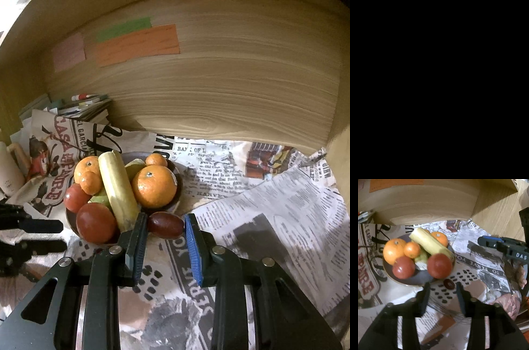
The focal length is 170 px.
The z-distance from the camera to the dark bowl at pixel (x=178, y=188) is 0.240 m.
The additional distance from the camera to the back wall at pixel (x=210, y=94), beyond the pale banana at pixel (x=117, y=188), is 0.095 m.
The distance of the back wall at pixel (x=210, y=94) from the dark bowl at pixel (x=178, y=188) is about 0.190 m.
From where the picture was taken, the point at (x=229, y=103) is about 0.283 m away.
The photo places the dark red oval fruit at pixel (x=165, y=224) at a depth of 0.112 m.
